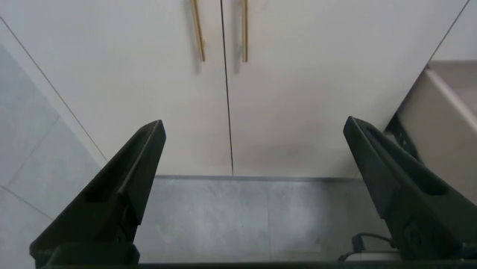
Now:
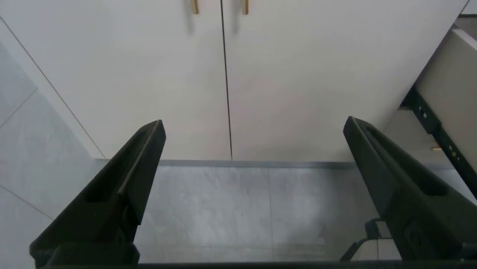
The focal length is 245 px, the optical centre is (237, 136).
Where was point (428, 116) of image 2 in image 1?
[407, 143]
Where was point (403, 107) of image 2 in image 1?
[387, 131]
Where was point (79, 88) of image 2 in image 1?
[97, 117]
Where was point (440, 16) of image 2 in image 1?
[414, 61]
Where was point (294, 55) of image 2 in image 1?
[288, 91]
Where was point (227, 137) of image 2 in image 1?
[229, 157]
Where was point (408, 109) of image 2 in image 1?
[390, 134]
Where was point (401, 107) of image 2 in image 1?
[386, 131]
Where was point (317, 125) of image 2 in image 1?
[310, 146]
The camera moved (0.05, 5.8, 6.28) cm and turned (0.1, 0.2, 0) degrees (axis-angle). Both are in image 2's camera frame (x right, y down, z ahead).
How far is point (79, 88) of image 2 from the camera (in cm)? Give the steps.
Same point in image 1: (97, 117)
Lens distortion: small
With the camera's turn undone = (97, 117) rotated by (-0.1, -0.2, 0) degrees = (96, 117)
Disparity in y = 117 - 88 = 29 px
Pixels from centre = 117 - 136 = -19 px
Depth = (focal length × move down - pixels from centre × move ahead) / disparity = (245 × 5.8 - (-19) × 6.28) / 29 = (1421 - (-119.32)) / 29 = 1540.32 / 29 = 53.1 cm
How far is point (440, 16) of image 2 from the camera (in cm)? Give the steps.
Same point in image 1: (414, 61)
Lens distortion: small
With the camera's turn undone = (414, 61) rotated by (-0.1, -0.2, 0) degrees = (413, 62)
Disparity in y = 62 - 16 = 46 px
Pixels from centre = 62 - 136 = -74 px
Depth = (focal length × move down - pixels from centre × move ahead) / disparity = (245 × 5.8 - (-74) × 6.28) / 46 = (1421 - (-464.72)) / 46 = 1885.72 / 46 = 41.0 cm
